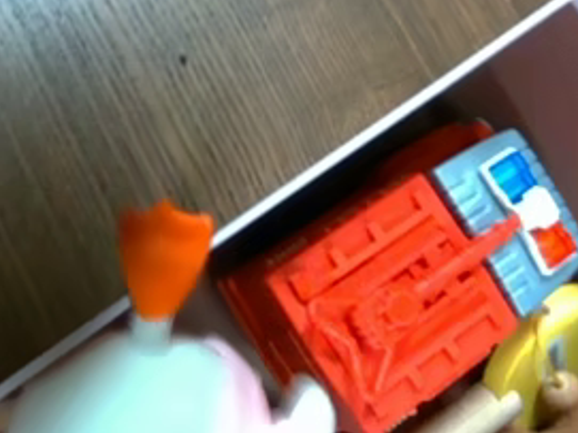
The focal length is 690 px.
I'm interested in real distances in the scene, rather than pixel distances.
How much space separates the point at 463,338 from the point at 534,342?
51 mm

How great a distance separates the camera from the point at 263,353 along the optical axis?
0.186 meters

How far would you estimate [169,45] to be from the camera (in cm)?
22.3

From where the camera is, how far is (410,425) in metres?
0.207

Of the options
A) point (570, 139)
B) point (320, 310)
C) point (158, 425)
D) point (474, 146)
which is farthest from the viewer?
point (570, 139)

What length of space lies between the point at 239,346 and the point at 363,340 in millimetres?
71

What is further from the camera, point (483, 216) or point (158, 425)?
point (483, 216)

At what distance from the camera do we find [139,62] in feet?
0.720

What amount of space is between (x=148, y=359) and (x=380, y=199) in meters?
0.066

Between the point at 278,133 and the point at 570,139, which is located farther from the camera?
the point at 278,133

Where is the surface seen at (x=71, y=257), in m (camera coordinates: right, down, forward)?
(-0.065, 0.012, 0.204)

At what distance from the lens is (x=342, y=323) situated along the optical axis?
5.91 inches

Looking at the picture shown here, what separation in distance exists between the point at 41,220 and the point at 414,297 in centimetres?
11.5

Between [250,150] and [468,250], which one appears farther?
[250,150]

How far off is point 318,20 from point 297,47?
1.3 cm

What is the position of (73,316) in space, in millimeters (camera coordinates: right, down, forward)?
(-64, 30, 201)

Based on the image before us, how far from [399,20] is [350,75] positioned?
2.9cm

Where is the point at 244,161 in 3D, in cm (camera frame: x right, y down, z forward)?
(-1.5, -1.8, 22.4)

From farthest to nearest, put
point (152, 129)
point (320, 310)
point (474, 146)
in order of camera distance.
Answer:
point (152, 129) → point (474, 146) → point (320, 310)

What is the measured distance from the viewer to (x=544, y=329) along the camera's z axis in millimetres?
202

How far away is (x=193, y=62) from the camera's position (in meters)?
0.224

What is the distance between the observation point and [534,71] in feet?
0.616

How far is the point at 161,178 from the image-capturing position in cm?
21.5
